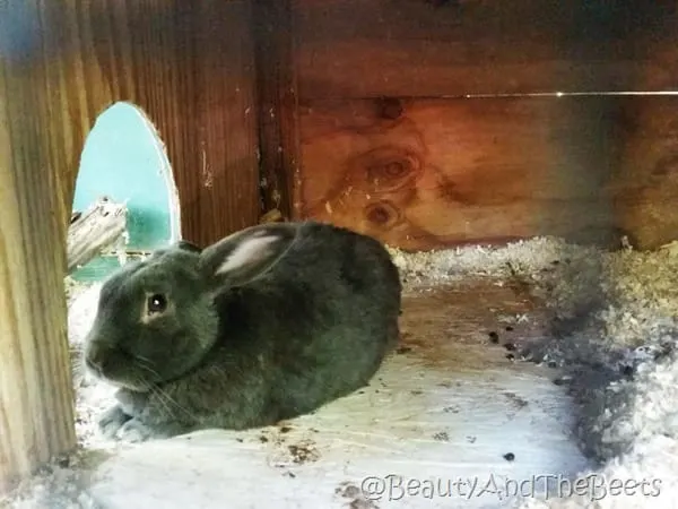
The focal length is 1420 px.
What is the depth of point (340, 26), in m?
1.90
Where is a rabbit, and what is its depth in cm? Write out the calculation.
Position in the image: (242, 329)
Edge pixels: (90, 372), (400, 284)
Size in the image = √((400 - 90)² + (372 - 284)²) = 322 px
True size ≈ 32.0 cm
Distance from the camera = focal length · true size / size in the image = 1420 · 32.0 / 322 = 141.1 cm
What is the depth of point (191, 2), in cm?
165.7
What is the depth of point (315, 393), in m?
1.45
